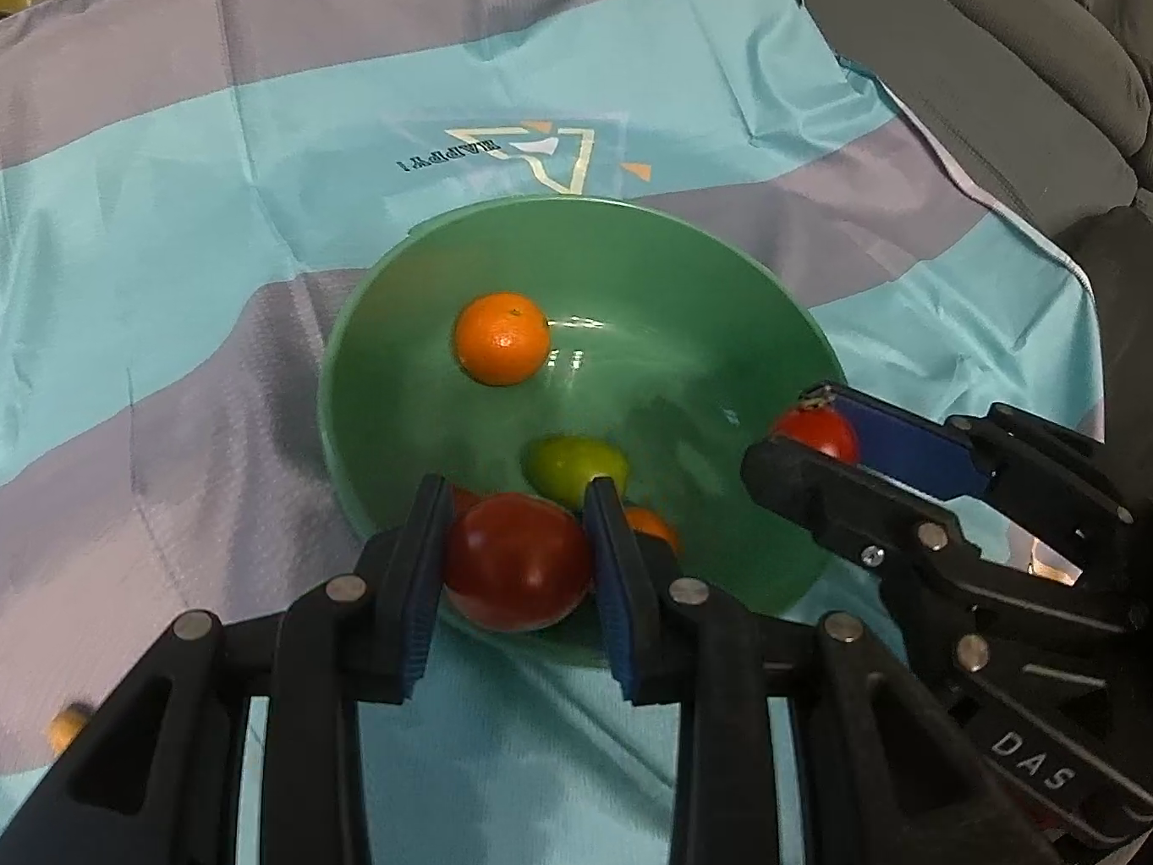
Relative to where the red tomato located at [515, 558] is, is the small orange fruit located at [502, 337] farther from the lens or closer to it?
(A) closer
(B) farther
-> (B)
Suppose the red tomato located at [515, 558] doesn't move. Would the green bowl located at [680, 348] have to travel farther from the camera or closer to the camera to reach it?
(A) closer
(B) farther
-> (A)
In camera-relative terms, what left/right, up/down and forward/back movement carries the green fruit located at [562, 463] to the position of the small orange fruit located at [502, 337]?
(A) right 3cm, up 5cm, forward 3cm
(B) right 3cm, down 5cm, forward 3cm
(C) left 3cm, up 5cm, forward 3cm
(D) left 3cm, down 5cm, forward 3cm
-> (C)
Does the small orange fruit located at [502, 337] have a width larger than 9cm?
(A) No
(B) Yes
-> (A)
The green bowl located at [680, 348] is where the small orange fruit located at [502, 337] has to end up. Which way does it move, left or right?
(A) left
(B) right
-> (B)
Relative to the photo, should the green bowl located at [680, 348] be pushed down or up so it arrives at the red tomato located at [515, 558]?
(A) up
(B) down
-> (B)
